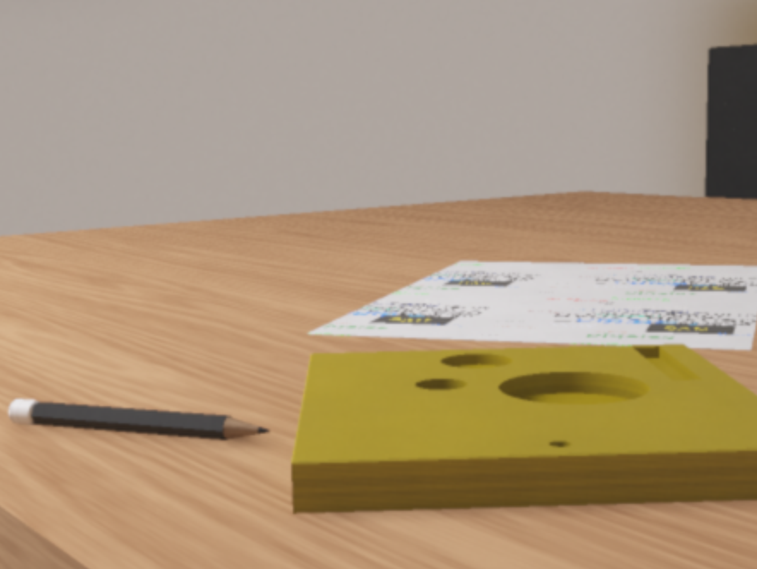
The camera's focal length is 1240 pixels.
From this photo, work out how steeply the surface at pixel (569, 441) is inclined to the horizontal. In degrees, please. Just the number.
3
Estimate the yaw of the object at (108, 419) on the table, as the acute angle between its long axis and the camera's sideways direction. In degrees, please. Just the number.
21
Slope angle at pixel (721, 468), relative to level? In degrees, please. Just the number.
90
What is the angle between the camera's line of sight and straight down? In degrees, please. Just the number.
82
